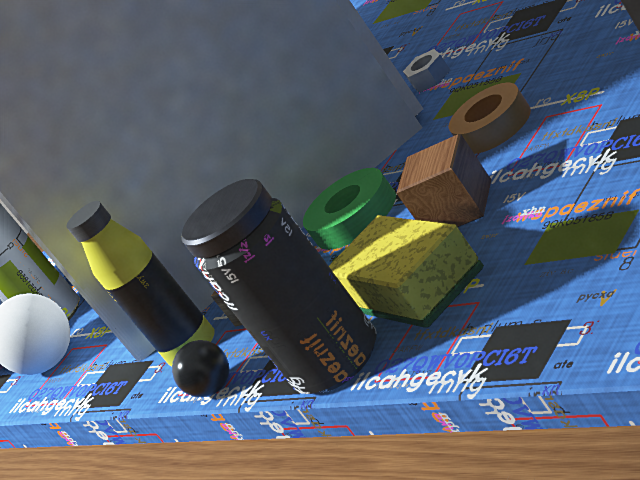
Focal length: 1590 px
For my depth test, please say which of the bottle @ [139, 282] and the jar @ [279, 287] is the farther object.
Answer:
The bottle.
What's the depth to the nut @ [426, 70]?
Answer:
130 cm.
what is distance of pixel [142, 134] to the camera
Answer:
118 cm.
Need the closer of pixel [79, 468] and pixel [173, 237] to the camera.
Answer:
Pixel [173, 237].
